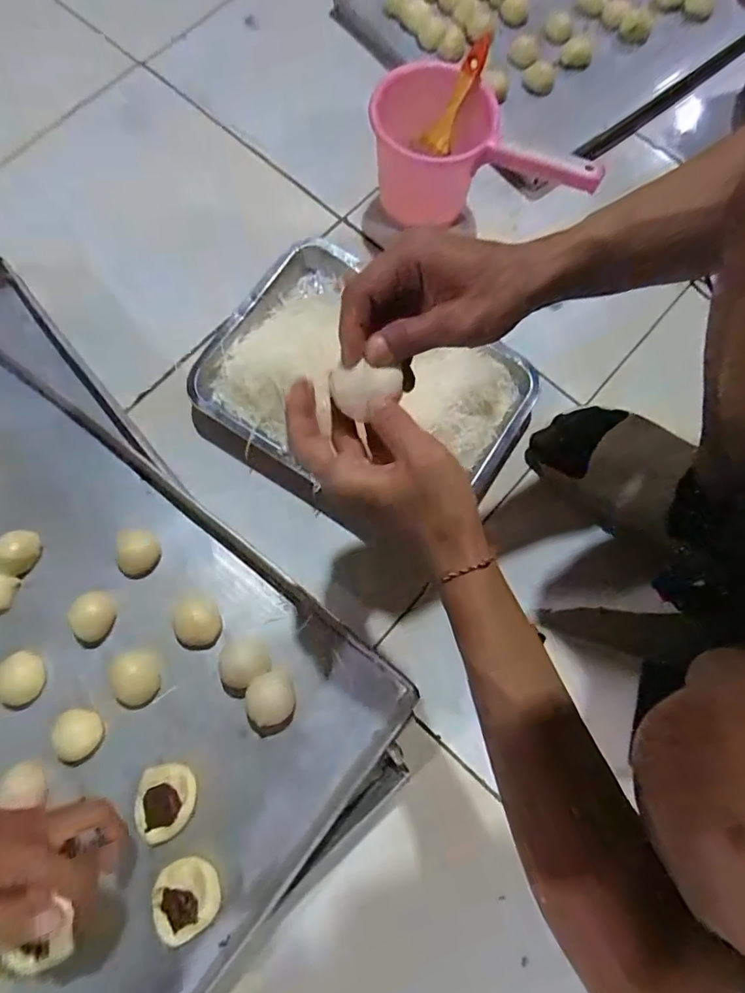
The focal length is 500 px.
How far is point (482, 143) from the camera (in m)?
0.534
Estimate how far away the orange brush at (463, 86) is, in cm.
57.7
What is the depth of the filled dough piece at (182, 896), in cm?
41.6
